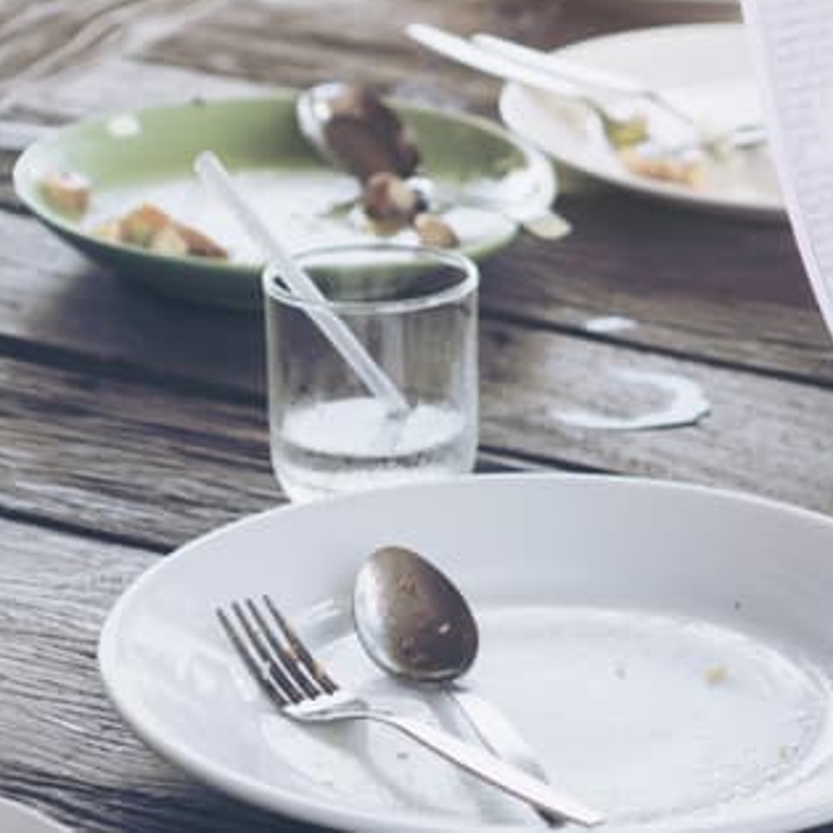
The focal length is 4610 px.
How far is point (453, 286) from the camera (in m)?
1.66
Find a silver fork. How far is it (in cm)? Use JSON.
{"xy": [339, 704], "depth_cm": 145.4}
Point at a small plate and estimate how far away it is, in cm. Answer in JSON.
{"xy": [268, 181], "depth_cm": 190.6}
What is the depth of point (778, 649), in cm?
152.0
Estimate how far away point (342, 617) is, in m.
1.52
